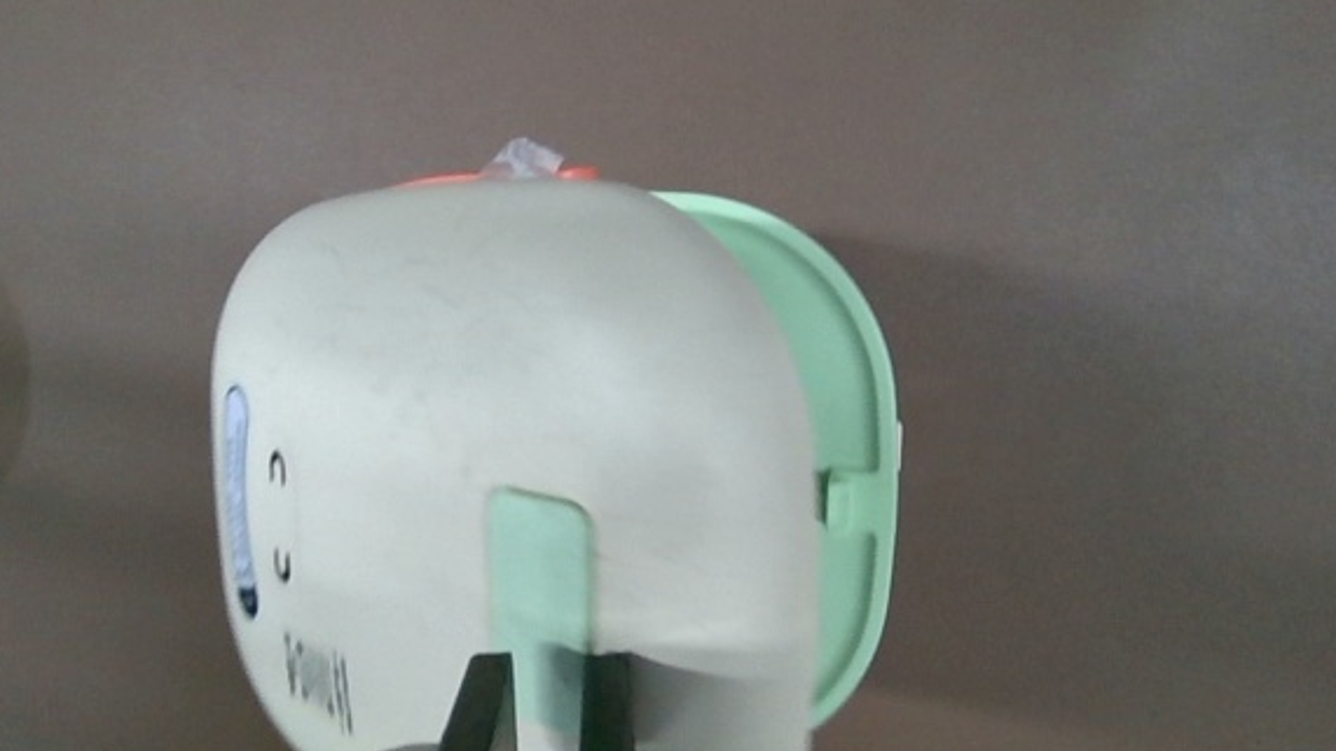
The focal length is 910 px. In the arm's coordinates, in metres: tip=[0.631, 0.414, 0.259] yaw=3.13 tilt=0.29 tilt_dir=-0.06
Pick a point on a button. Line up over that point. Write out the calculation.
Button: pixel (543, 567)
Going straight down, the gripper lands at: (555, 680)
Error right in the picture: about -0.002 m
Error up in the picture: about 0.019 m
Picture right, in the arm's axes = (cos(yaw), sin(yaw)) = (cos(3.13), sin(3.13)) = (-1.000, 0.012)
Picture up, in the arm's axes = (-sin(yaw), cos(yaw)) = (-0.012, -1.000)
Move = error right * picture right + error up * picture up = -0.002 * (-1.000, 0.012) + 0.019 * (-0.012, -1.000) = (0.002, -0.019) m
Target = tip + move = (0.631, 0.414) + (0.002, -0.019) = (0.633, 0.395) m
Length of the move = sqrt(0.002^2 + (-0.019)^2) = 0.019 m
Lined up already (within 0.02 m)? 0.019 < 0.02, so yes
